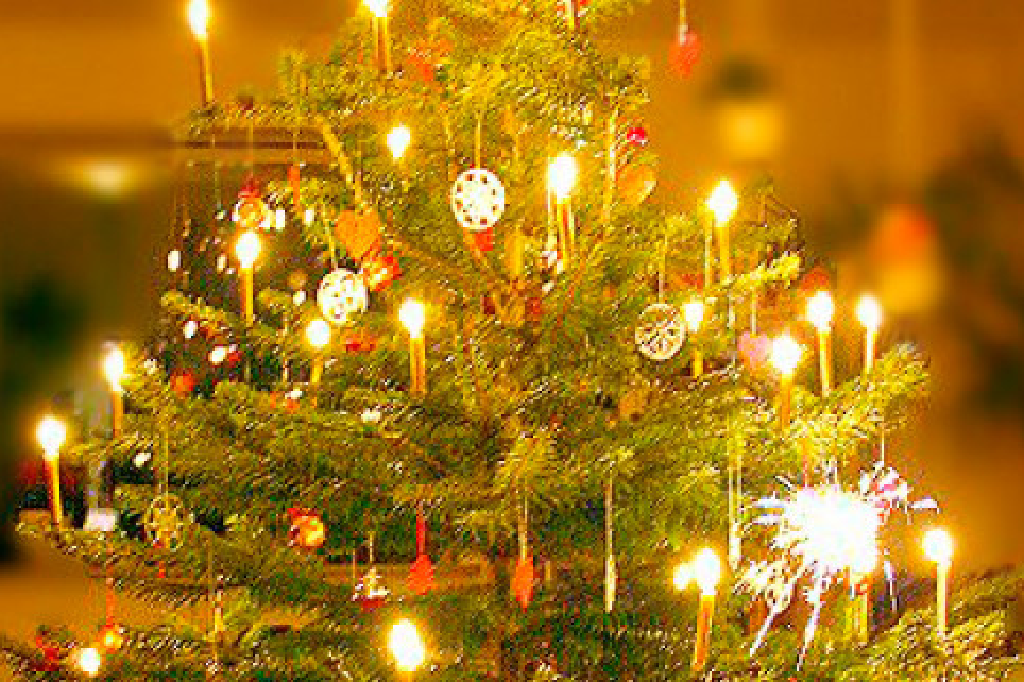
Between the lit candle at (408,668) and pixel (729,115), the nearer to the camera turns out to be pixel (729,115).
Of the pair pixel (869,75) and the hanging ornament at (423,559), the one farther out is the hanging ornament at (423,559).
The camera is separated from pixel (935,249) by 1.2 metres.
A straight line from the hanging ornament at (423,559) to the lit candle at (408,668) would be 0.2 metres long.
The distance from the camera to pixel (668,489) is 2.5 metres.
